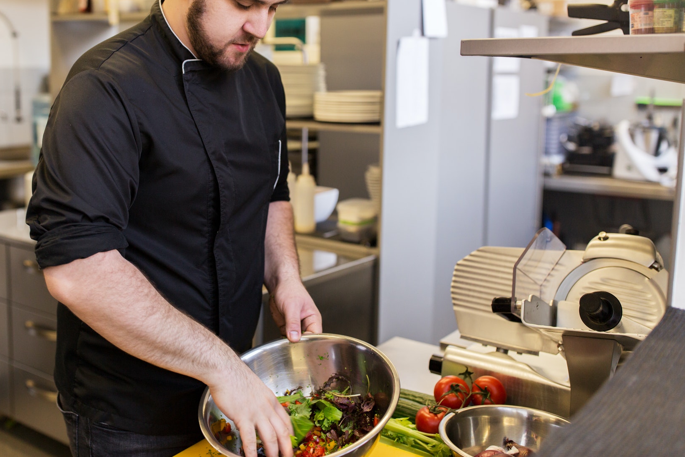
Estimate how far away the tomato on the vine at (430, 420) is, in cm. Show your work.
Edges: (416, 414), (446, 414)
True size ~ 5.7 cm
Size in the image = 446 - 416 = 30 px
Focal length ~ 700 px
Distance = focal length * true size / size in the image = 700 * 5.7 / 30 = 133.0 cm
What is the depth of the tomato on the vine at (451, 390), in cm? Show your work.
Edges: (433, 392), (469, 392)
True size ~ 7.2 cm
Size in the image = 469 - 433 = 36 px
Distance = focal length * true size / size in the image = 700 * 7.2 / 36 = 140.0 cm
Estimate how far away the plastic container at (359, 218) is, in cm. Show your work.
Edges: (356, 198), (356, 242)
True size ~ 16.1 cm
Size in the image = 242 - 198 = 44 px
Distance = focal length * true size / size in the image = 700 * 16.1 / 44 = 256.1 cm
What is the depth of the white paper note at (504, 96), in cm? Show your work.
Edges: (506, 74), (505, 119)
True size ~ 25.1 cm
Size in the image = sqrt((506 - 505)**2 + (119 - 74)**2) = 45 px
Distance = focal length * true size / size in the image = 700 * 25.1 / 45 = 390.4 cm
